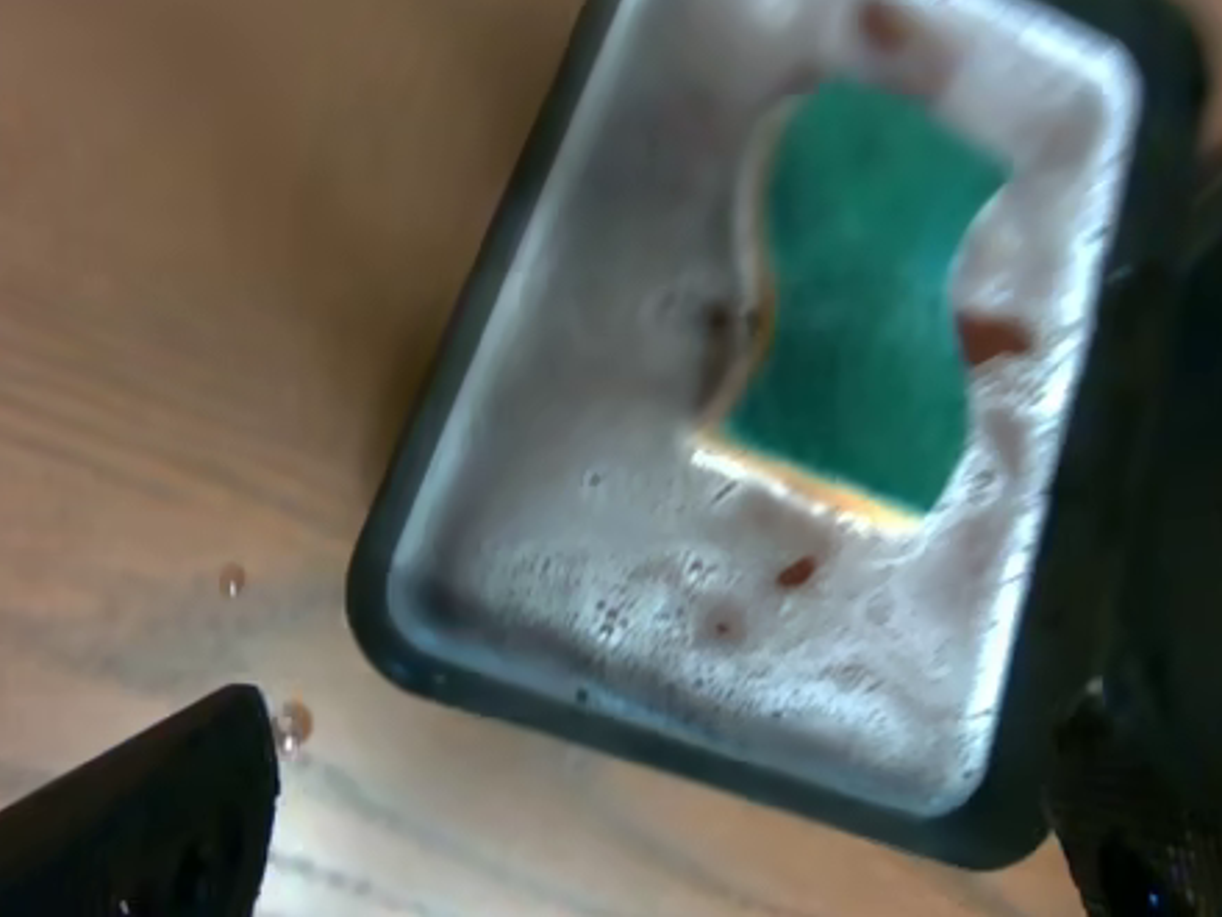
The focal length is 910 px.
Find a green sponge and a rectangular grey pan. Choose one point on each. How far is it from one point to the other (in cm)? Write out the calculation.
Green sponge: pixel (865, 293), depth ≈ 24.9 cm
Rectangular grey pan: pixel (576, 334), depth ≈ 24.8 cm
Offset across the image ≈ 8.0 cm
Depth offset = 24.9 − 24.8 = 0.1 cm
Straight-line distance = √(offset across the image² + depth offset²) = √(8.0² + 0.1²) = 8.0 cm
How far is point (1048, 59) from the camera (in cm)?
29.8
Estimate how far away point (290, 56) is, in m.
0.252
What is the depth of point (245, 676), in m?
0.224
